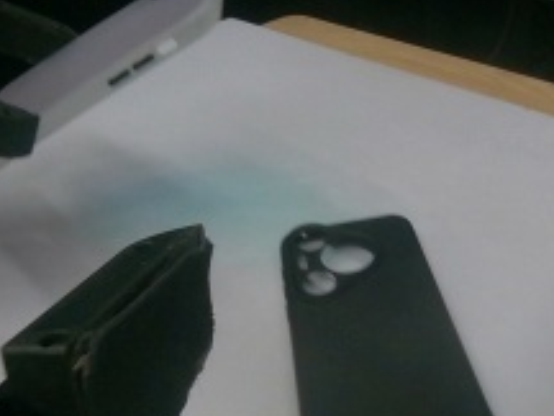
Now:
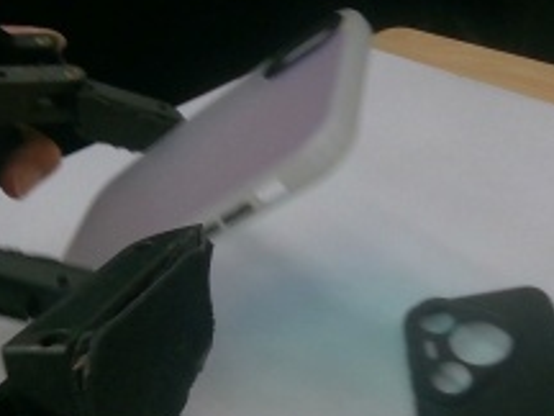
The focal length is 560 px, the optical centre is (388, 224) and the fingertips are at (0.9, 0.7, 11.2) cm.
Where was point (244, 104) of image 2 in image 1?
[133, 16]
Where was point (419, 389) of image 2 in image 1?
[289, 293]
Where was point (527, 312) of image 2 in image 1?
[389, 234]
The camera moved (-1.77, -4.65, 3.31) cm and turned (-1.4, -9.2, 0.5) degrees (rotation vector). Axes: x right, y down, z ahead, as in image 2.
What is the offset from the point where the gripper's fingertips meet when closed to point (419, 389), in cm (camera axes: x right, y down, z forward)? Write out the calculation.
Same point in image 1: (289, 293)
Lens distortion: small
Corrected for the turn = (289, 293) rotated by (1.4, 9.2, -0.5) degrees = (381, 279)
Disparity in y = 279 − 389 = -110 px
Pixels from centre = 279 − 224 = 55 px
Depth = (focal length × move down − pixels from centre × move ahead) / disparity = (560 × (-4.65) − 55 × 3.31) / (-110) = (-2604 − 182.05) / (-110) = -2786.05 / (-110) = 25.3 cm
Right of the camera = (x − centre x) × depth / focal length = (419 − 388) × 25.3 / 560 = 1.4 cm
Down from the camera = (y − centre y) × depth / focal length = (389 − 224) × 25.3 / 560 = 7.5 cm
From the fingertips = (right, down, depth) − fingertips = (1.4, 7.5, 25.3) − (0.9, 0.7, 11.2) = (0.5, 6.8, 14.1) cm
Is that point where the fingertips would close? no
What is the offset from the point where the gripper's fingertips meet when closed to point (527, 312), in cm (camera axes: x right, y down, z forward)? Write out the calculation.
Same point in image 1: (389, 234)
Lens distortion: small
Corrected for the turn = (389, 234) rotated by (1.4, 9.2, -0.5) degrees = (480, 220)
Disparity in y = 220 − 312 = -92 px
Pixels from centre = 220 − 224 = -4 px
Depth = (focal length × move down − pixels from centre × move ahead) / disparity = (560 × (-4.65) − (-4) × 3.31) / (-92) = (-2604 − (-13.24)) / (-92) = -2590.76 / (-92) = 28.2 cm
Right of the camera = (x − centre x) × depth / focal length = (527 − 388) × 28.2 / 560 = 7.0 cm
Down from the camera = (y − centre y) × depth / focal length = (312 − 224) × 28.2 / 560 = 4.4 cm
From the fingertips = (right, down, depth) − fingertips = (7.0, 4.4, 28.2) − (0.9, 0.7, 11.2) = (6.1, 3.7, 17.0) cm
Is that point where the fingertips would close? no
